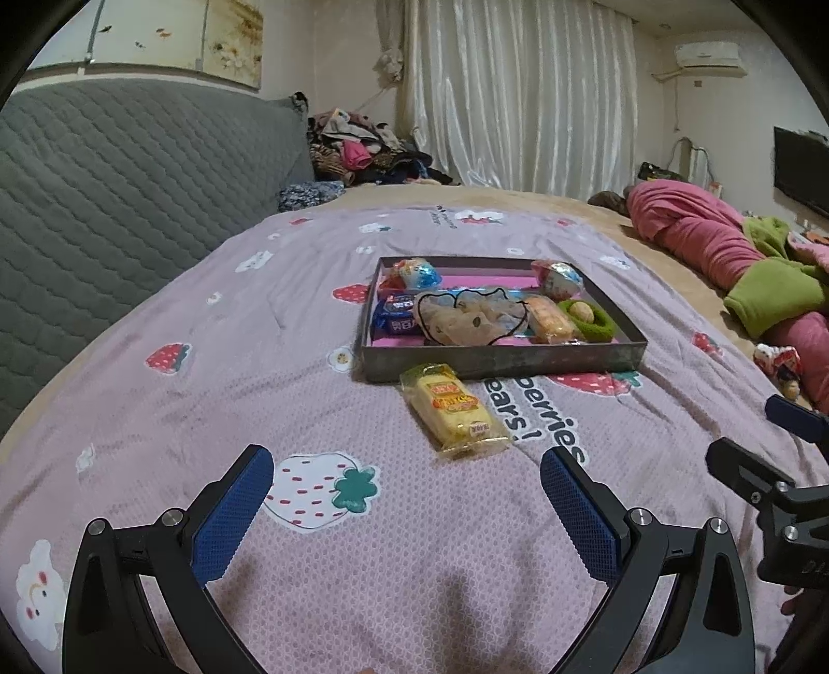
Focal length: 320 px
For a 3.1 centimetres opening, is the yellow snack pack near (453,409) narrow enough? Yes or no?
No

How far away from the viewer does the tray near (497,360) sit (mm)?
I'd estimate 282 millimetres.

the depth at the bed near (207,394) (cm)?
The camera is 24.9 centimetres from the bed near (207,394).

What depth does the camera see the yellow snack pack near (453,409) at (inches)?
Close to 8.8 inches.

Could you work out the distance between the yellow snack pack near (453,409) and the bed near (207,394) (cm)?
That's roughly 21.7 centimetres.

